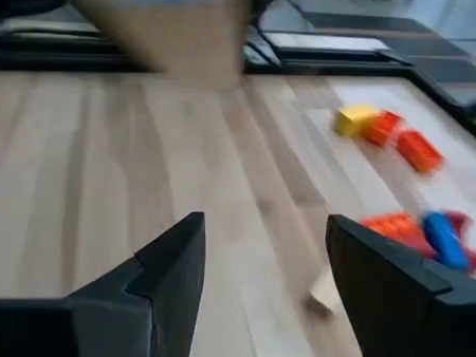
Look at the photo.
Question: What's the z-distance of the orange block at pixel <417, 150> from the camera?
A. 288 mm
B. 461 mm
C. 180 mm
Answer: B. 461 mm

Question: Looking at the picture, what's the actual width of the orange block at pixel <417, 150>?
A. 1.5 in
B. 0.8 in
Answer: A. 1.5 in

